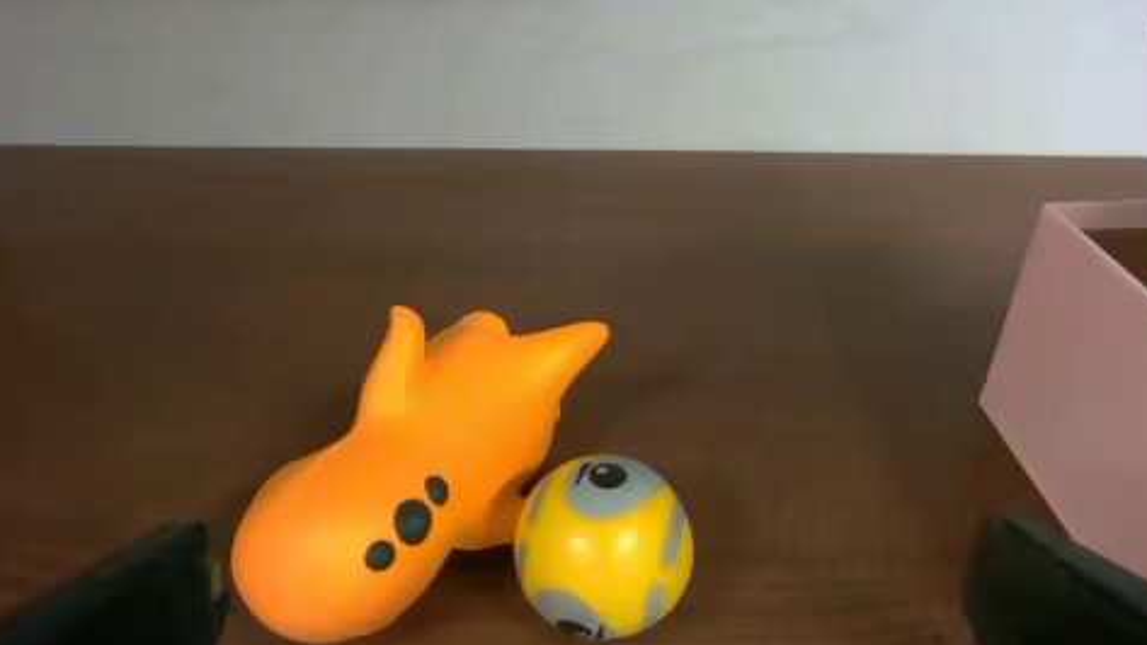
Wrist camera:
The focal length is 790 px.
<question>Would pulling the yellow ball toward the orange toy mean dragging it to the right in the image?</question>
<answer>No</answer>
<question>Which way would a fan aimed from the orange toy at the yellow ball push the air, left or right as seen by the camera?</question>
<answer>Right</answer>
